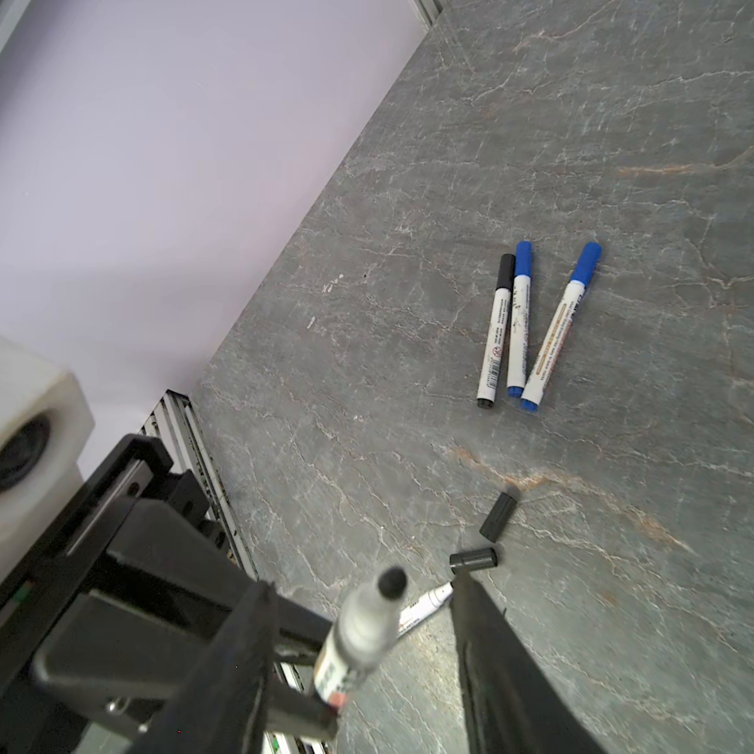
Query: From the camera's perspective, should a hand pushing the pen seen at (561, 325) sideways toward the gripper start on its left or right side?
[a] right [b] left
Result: a
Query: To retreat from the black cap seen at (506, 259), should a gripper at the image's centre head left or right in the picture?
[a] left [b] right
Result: a
